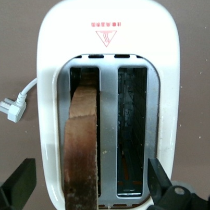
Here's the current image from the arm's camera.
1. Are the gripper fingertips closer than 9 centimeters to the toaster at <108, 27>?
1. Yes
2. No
2
